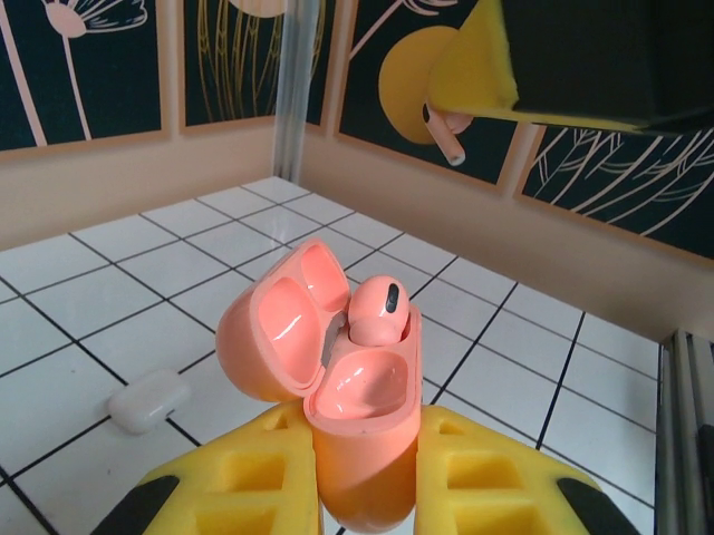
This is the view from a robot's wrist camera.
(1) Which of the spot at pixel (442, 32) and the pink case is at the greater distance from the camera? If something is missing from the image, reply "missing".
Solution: spot at pixel (442, 32)
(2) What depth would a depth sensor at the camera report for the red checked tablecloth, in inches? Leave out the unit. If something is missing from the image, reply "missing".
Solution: missing
